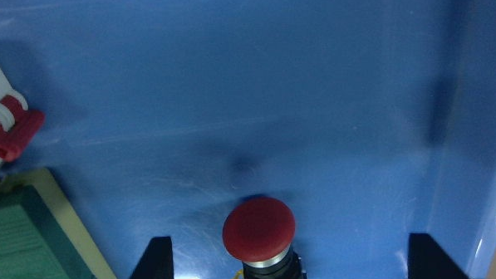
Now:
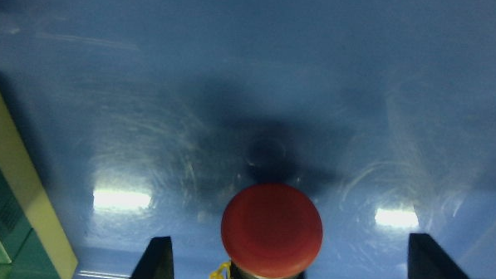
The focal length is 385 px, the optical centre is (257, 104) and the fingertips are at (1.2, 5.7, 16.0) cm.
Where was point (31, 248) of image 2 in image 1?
out of view
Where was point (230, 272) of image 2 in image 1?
[244, 275]
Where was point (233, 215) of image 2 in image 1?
[229, 227]
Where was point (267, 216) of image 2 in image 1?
[252, 221]
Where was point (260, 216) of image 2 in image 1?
[247, 222]
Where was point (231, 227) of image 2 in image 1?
[229, 235]
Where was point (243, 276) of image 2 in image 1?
[250, 273]
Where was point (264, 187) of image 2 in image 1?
[249, 203]
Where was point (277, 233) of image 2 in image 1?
[260, 230]
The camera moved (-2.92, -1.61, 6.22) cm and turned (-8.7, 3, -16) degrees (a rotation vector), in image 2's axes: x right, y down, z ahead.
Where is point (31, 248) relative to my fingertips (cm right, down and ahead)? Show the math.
Match in image 1: out of view, so can't triangulate
Depth ≈ 15.5 cm
Right of the camera = (x − centre x) × depth ÷ focal length = (31 − 257) × 15.5 ÷ 385 = -9.1 cm
Down from the camera = (y − centre y) × depth ÷ focal length = (248 − 104) × 15.5 ÷ 385 = 5.8 cm
From the fingertips = (right, down, depth) − fingertips = (-9.1, 5.8, 15.5) − (1.2, 5.7, 16.0) = (-10.3, 0.1, -0.5) cm
Would the fingertips close on that exact spot? no
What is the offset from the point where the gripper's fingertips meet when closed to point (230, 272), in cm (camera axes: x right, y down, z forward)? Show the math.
Match in image 1: (244, 275)
Lens distortion: small
Without the rotation = (244, 275) rotated by (8.7, -3, 16) degrees = (188, 198)
Parallax in y = 198 − 272 = -74 px
Pixels from centre = 198 − 104 = 94 px
Depth = (focal length × move down − pixels from centre × move ahead) ÷ parallax = (385 × (-1.61) − 94 × 6.22) ÷ (-74) = (-619.85 − 584.68) ÷ (-74) = -1204.53 ÷ (-74) = 16.3 cm
Right of the camera = (x − centre x) × depth ÷ focal length = (230 − 257) × 16.3 ÷ 385 = -1.1 cm
Down from the camera = (y − centre y) × depth ÷ focal length = (272 − 104) × 16.3 ÷ 385 = 7.1 cm
From the fingertips = (right, down, depth) − fingertips = (-1.1, 7.1, 16.3) − (1.2, 5.7, 16.0) = (-2.3, 1.4, 0.3) cm
Would the fingertips close on that exact spot? maybe
